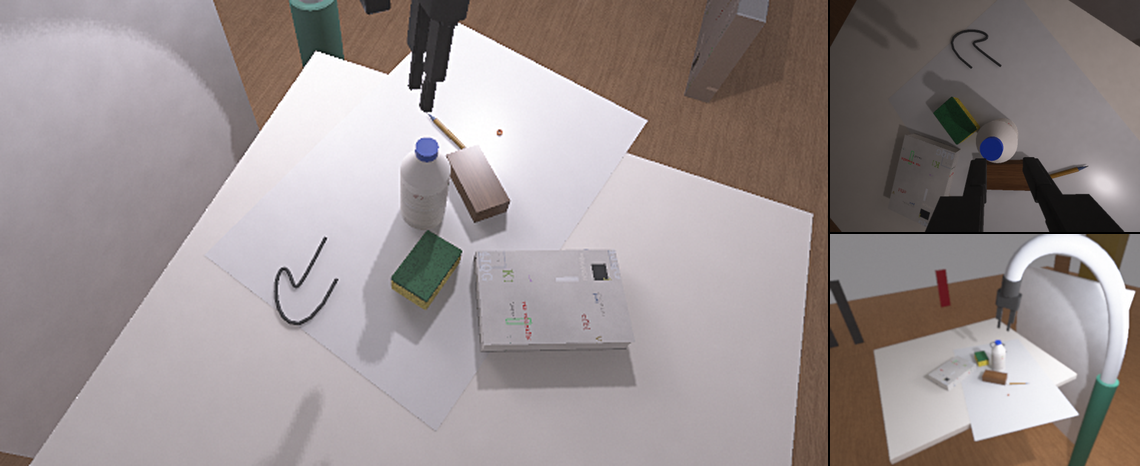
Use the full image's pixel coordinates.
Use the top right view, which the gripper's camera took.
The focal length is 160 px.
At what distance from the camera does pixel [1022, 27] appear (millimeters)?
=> 342 millimeters
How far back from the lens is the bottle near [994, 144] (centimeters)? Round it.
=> 20 centimeters
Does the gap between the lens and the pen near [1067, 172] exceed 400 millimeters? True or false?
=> false
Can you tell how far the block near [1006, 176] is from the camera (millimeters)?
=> 328 millimeters
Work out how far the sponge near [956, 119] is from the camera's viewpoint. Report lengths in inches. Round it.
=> 13 inches
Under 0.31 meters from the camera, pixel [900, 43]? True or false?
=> false
